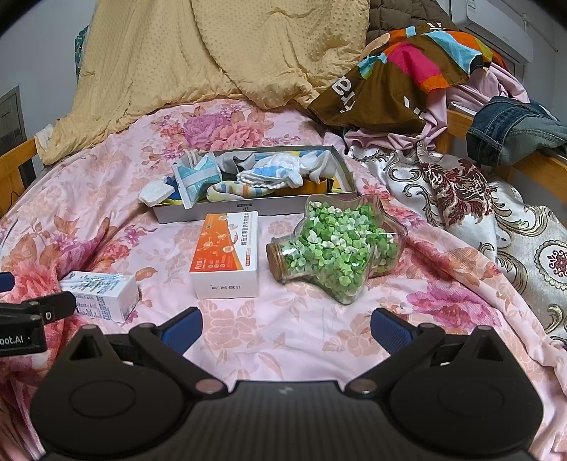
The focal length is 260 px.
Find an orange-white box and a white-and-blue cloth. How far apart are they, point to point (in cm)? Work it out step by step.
Orange-white box: at (226, 258), depth ≈ 30.0 cm
White-and-blue cloth: at (279, 170), depth ≈ 41.6 cm
Gap across the image ≈ 14.9 cm
Depth gap = 41.6 − 30.0 = 11.6 cm
Distance = √(gap across the image² + depth gap²) = √(14.9² + 11.6²) = 18.9 cm
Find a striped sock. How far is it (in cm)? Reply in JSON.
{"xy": [233, 187], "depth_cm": 43.0}
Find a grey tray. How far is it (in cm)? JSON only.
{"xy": [247, 206], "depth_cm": 42.2}
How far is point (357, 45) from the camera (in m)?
0.605
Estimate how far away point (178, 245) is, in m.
0.379
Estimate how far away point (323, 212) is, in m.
0.340
